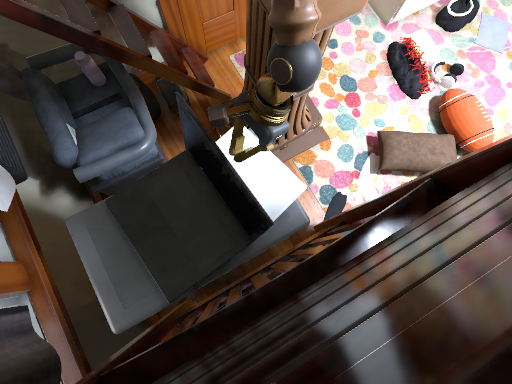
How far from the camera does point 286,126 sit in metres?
0.46

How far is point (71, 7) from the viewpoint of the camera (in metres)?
0.97

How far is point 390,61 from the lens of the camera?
1.87m

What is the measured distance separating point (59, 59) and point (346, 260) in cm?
123.0

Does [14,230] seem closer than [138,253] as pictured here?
No

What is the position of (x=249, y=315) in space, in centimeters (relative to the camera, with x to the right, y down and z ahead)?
(-1.0, 19.0, 44.8)

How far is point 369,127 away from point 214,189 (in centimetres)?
138.3

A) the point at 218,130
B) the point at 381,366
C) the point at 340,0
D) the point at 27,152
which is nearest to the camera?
the point at 381,366

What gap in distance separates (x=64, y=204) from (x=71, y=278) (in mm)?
362

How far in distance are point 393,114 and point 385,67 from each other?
1.097ft

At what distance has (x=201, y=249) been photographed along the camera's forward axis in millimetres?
706

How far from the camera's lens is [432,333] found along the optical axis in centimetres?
13.5

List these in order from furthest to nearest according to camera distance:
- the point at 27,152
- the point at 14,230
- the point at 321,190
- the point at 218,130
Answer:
the point at 321,190
the point at 218,130
the point at 27,152
the point at 14,230

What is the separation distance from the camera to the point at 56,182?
1213 mm

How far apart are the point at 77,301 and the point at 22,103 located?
95.1cm

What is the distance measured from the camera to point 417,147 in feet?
5.21

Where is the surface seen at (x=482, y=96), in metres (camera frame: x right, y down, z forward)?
(1.466, -0.618, 1.883)

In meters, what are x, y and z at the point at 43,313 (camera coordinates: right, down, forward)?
(-0.536, 0.306, 0.733)

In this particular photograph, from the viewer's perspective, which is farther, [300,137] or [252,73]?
[300,137]

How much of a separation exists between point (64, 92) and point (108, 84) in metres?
0.17

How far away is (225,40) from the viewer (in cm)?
182.1

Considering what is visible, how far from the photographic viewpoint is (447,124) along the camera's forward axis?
1719 millimetres
